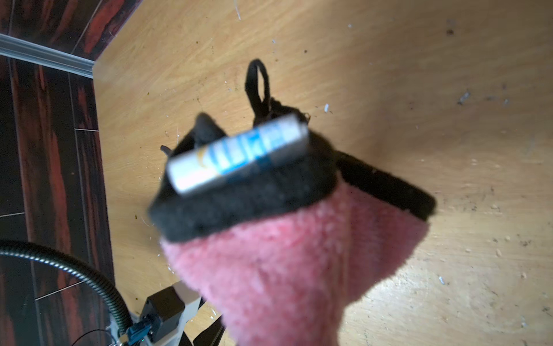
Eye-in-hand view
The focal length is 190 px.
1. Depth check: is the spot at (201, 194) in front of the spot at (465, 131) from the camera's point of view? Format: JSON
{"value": true}
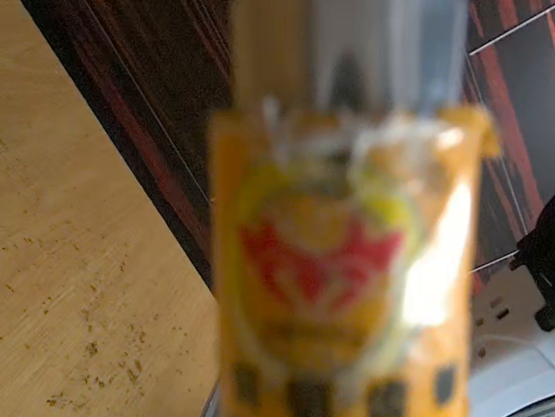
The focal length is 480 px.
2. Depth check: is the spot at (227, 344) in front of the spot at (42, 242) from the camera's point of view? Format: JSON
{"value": true}
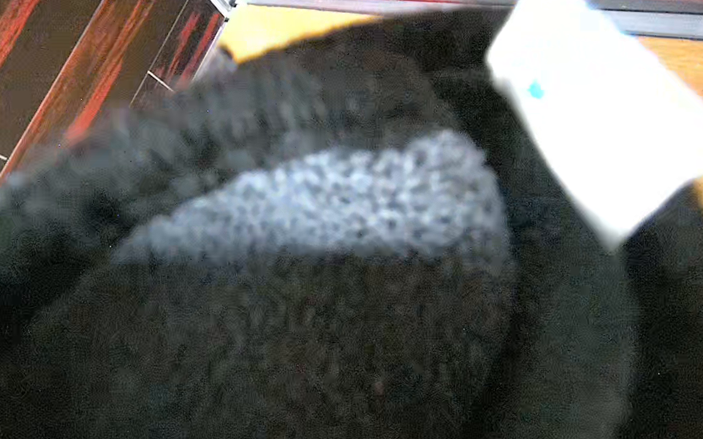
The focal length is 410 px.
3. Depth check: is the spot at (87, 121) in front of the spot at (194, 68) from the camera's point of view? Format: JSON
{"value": true}
